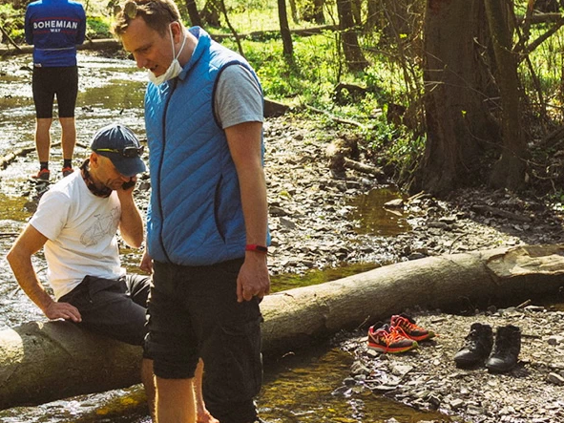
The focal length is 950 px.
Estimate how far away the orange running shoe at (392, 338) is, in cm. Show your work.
Opposite edges: (367, 342), (417, 342)
Real size across the view: about 32.4 cm
Size in pixels = 417 - 367 = 50 px
Depth = focal length * real size / size in pixels = 950 * 32.4 / 50 = 615.6 cm
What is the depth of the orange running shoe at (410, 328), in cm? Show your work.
Opposite edges: (392, 315), (431, 340)
Real size across the view: about 31.0 cm
Size in pixels = sqrt((431 - 392)^2 + (340 - 315)^2) = 46 px
Depth = focal length * real size / size in pixels = 950 * 31.0 / 46 = 640.2 cm
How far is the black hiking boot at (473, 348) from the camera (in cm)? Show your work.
Opposite edges: (487, 324), (462, 369)
Real size across the view: about 31.8 cm
Size in pixels = sqrt((487 - 462)^2 + (369 - 324)^2) = 51 px
Depth = focal length * real size / size in pixels = 950 * 31.8 / 51 = 592.4 cm
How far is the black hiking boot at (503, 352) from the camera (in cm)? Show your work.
Opposite edges: (512, 324), (498, 373)
Real size across the view: about 30.8 cm
Size in pixels = sqrt((512 - 498)^2 + (373 - 324)^2) = 51 px
Depth = focal length * real size / size in pixels = 950 * 30.8 / 51 = 573.7 cm
